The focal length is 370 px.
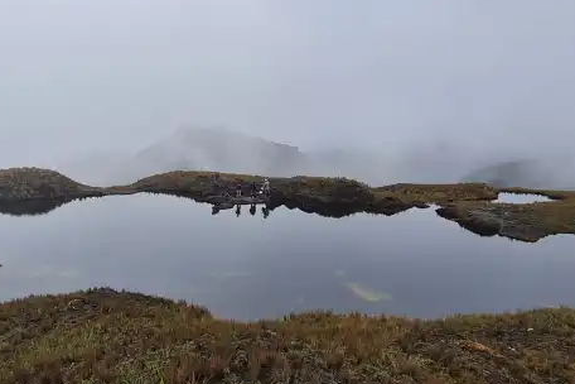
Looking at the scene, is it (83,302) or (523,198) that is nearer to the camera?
(83,302)

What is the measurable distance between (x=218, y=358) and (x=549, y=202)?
55.9 m

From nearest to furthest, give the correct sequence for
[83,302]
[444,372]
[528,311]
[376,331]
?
[444,372], [376,331], [83,302], [528,311]

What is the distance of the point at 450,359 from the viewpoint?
1280cm

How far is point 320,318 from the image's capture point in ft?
51.1

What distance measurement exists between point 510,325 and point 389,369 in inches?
377

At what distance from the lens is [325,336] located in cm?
1266

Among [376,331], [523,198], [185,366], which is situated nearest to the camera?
[185,366]

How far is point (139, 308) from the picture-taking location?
16.3 meters

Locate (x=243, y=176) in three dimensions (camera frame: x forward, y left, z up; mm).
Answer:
(67184, 9004, 2867)

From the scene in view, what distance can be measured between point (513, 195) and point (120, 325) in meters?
62.8

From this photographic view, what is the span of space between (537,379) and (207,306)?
12640mm

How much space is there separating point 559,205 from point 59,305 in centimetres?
5475

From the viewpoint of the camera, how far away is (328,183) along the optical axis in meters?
56.1

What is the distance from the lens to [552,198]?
58.8 metres

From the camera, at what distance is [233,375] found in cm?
932

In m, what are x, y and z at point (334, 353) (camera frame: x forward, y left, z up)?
(10.85, -1.08, -4.41)

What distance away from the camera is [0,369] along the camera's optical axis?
34.7 feet

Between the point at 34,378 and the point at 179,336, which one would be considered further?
the point at 179,336

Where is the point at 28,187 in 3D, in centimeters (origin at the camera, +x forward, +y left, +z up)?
(5280, 4130, 55)

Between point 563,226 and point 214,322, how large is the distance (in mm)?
40889

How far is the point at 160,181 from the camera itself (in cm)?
6205

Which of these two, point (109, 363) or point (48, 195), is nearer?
point (109, 363)
